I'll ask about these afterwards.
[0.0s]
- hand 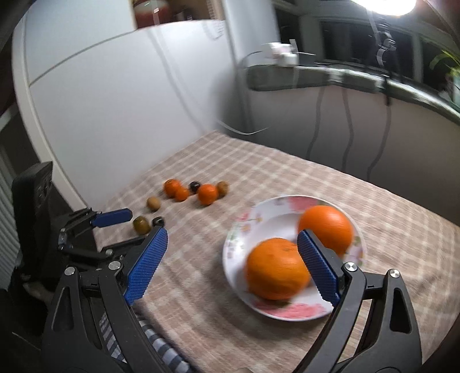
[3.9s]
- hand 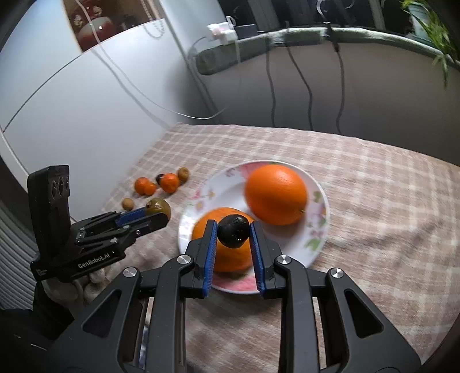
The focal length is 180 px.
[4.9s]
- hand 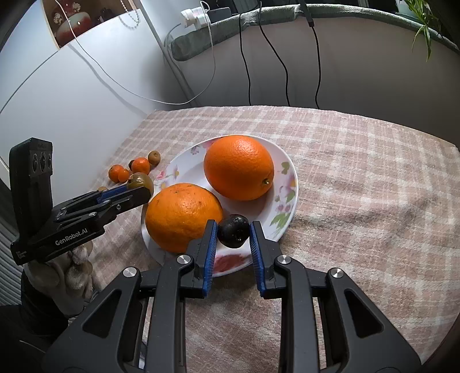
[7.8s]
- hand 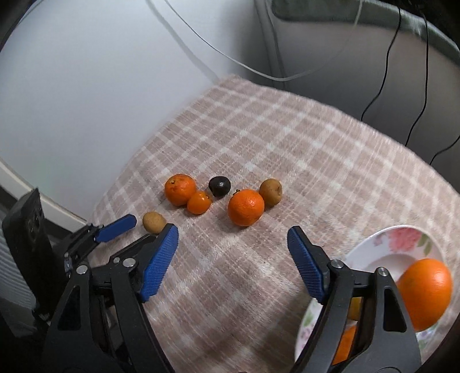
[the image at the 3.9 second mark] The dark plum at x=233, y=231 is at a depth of 11.6cm.
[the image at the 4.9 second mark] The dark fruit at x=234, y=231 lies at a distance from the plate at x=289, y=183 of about 7.6cm.
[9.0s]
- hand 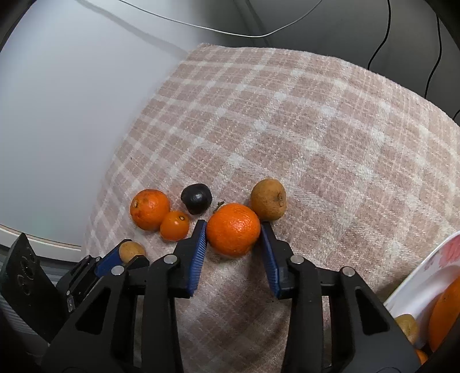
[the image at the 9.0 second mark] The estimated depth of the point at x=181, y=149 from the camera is 17.9cm.
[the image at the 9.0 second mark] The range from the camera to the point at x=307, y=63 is 15.1cm.
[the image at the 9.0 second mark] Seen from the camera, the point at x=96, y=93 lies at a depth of 18.0cm.
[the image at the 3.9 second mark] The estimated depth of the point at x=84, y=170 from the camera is 37.3cm.
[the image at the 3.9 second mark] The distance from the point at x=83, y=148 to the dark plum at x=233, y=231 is 49.1cm.
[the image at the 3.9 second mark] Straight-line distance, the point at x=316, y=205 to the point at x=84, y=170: 54.8cm.
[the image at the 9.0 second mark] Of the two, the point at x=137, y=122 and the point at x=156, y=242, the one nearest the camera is the point at x=156, y=242.
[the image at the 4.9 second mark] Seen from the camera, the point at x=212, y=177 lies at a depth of 16.8cm.
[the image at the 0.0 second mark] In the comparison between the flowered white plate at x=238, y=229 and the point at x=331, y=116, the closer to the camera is the flowered white plate at x=238, y=229.
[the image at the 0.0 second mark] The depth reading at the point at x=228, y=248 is 20.9cm.
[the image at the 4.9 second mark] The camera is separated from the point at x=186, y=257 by 7.7cm.
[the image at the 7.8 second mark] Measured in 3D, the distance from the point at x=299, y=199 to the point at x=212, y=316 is 15.4cm.
